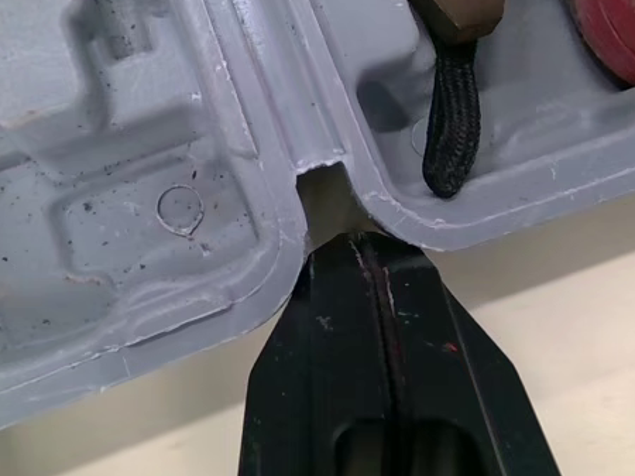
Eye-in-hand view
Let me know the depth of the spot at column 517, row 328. 10.1 centimeters
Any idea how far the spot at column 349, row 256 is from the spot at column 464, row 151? 2.6 centimeters
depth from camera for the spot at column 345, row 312 7.3 centimeters
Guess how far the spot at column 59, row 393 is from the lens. 8.1 centimeters
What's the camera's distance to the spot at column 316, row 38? 8.7 centimeters
